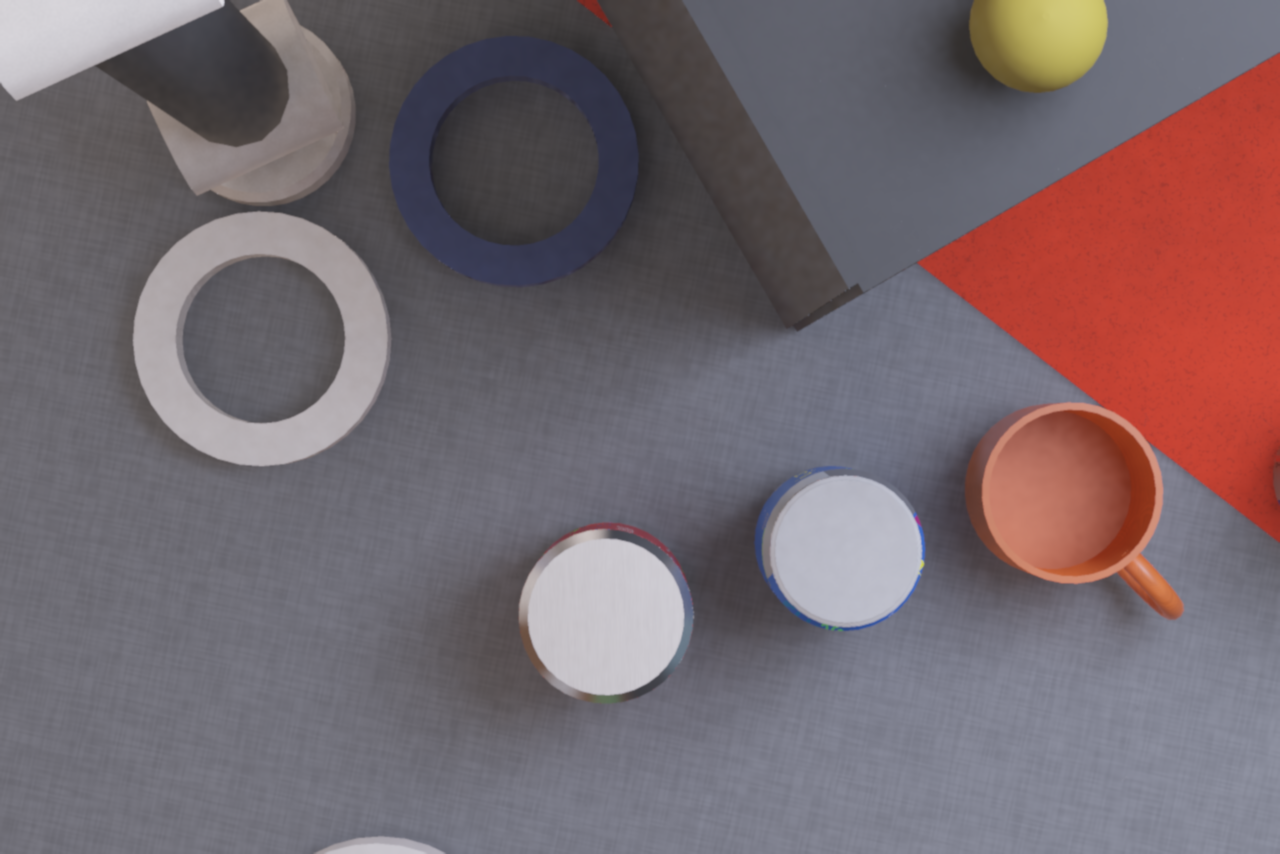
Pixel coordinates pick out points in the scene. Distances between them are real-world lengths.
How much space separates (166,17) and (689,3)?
0.171 m

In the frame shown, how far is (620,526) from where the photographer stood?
155.1cm

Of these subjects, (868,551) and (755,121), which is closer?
(755,121)

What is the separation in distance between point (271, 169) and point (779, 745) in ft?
1.135

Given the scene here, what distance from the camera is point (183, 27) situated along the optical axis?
1.156m

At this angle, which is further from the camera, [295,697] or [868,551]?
[295,697]

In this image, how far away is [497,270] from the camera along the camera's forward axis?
5.184 ft

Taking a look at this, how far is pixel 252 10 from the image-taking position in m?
1.487

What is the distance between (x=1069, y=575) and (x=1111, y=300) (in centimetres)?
14.4

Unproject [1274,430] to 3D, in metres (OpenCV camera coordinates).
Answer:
(0.287, 0.002, 1.602)

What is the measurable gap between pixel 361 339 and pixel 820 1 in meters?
0.499

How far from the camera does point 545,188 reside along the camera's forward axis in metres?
1.604

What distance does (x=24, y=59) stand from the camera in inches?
41.35

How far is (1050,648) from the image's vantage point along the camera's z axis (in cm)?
160.4

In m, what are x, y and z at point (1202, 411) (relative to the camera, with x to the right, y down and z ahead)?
(0.255, -0.007, 1.602)

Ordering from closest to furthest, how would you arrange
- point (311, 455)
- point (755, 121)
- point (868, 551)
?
point (755, 121) < point (868, 551) < point (311, 455)

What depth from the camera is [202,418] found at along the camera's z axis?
5.184 ft
